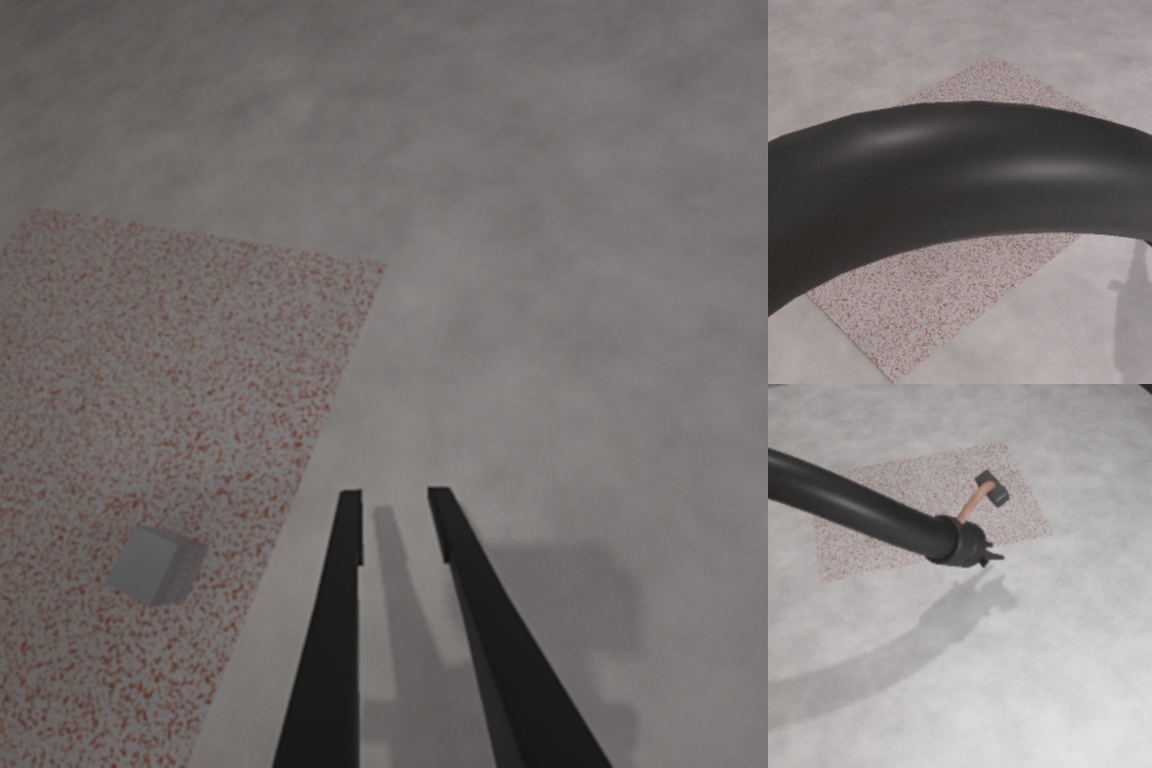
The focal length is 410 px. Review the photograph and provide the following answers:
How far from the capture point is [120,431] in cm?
22.6

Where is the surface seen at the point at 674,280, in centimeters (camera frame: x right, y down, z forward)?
(14.4, -5.1, 21.4)

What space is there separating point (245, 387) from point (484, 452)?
0.13 meters

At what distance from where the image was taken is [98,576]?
0.20m

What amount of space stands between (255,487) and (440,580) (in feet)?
0.32

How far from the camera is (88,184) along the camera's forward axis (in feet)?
1.08

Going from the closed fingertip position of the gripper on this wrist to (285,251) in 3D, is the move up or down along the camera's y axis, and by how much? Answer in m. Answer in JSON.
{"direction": "up", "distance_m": 0.126}

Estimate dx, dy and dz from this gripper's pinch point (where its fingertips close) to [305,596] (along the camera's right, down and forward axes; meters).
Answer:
(-0.040, 0.055, 0.032)

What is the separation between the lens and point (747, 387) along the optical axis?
189mm

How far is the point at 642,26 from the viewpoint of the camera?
293 millimetres

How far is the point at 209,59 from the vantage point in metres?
0.38

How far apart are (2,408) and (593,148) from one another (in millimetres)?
406

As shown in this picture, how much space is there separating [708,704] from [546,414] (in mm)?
114

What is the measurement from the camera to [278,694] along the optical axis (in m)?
0.17

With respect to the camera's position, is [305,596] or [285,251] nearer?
[305,596]

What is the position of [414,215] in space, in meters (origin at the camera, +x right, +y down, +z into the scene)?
(0.018, -0.106, 0.258)

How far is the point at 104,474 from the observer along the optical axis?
0.710 ft

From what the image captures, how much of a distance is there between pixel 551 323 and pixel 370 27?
32.0 centimetres

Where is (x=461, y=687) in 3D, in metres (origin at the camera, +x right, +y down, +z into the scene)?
(0.029, 0.118, 0.160)

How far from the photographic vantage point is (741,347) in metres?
0.20

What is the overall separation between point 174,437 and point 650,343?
0.818 feet
